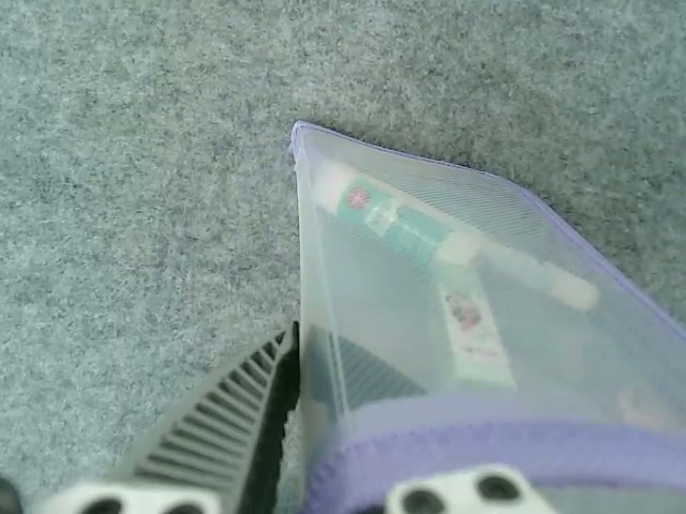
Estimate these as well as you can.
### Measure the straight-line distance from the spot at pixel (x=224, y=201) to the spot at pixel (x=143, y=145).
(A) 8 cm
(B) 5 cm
B

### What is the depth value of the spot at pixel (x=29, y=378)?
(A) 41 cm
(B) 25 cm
B

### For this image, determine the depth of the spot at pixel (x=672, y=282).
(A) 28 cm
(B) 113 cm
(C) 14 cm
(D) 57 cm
A

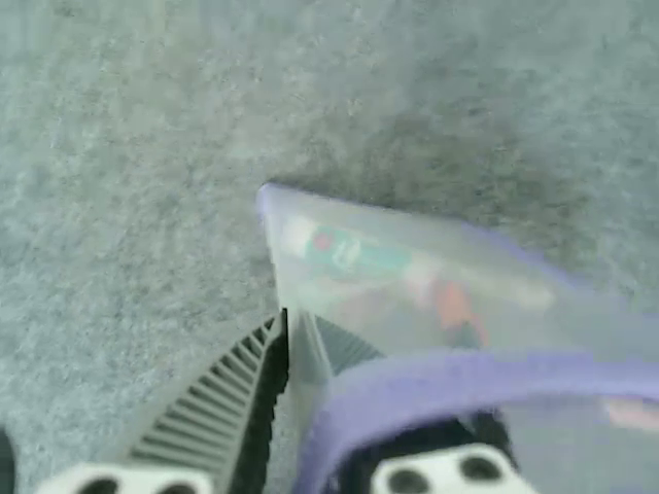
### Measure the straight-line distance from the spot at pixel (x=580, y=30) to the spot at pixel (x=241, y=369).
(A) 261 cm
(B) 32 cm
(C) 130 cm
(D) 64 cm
B

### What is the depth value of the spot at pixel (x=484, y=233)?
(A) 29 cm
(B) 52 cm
A

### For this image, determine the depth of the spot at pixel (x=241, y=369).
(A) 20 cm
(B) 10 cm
B

